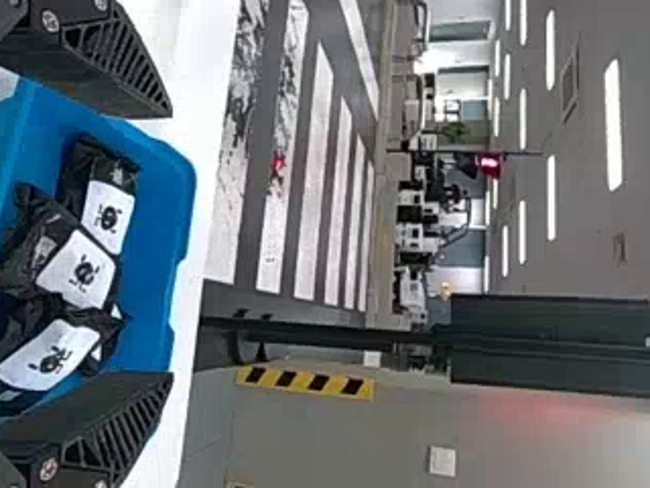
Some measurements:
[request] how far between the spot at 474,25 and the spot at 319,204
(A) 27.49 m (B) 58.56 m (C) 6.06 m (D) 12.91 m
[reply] (C) 6.06 m
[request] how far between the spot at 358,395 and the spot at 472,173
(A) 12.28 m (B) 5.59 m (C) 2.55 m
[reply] (B) 5.59 m
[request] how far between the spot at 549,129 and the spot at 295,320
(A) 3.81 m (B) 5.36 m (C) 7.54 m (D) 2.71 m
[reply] (B) 5.36 m
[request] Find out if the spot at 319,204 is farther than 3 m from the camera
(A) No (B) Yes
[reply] (B) Yes
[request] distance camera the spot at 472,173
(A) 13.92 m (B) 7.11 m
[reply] (B) 7.11 m
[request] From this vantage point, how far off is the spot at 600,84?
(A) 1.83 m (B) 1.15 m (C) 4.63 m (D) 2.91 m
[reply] (C) 4.63 m
